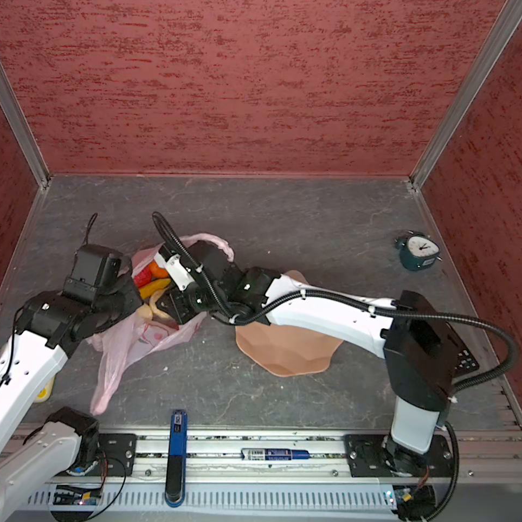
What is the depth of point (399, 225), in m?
1.133
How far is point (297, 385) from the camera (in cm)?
84.2
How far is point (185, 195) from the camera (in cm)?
119.9
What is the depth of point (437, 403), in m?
0.479
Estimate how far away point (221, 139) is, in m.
1.154
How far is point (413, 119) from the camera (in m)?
1.110
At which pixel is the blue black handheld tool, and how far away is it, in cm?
(174, 495), 67.2 cm
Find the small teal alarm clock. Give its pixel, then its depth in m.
(418, 251), 1.019 m
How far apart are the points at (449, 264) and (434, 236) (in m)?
0.100
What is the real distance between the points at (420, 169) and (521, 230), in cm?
40.3
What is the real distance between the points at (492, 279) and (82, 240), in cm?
105.2
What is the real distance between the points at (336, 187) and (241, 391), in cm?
68.5
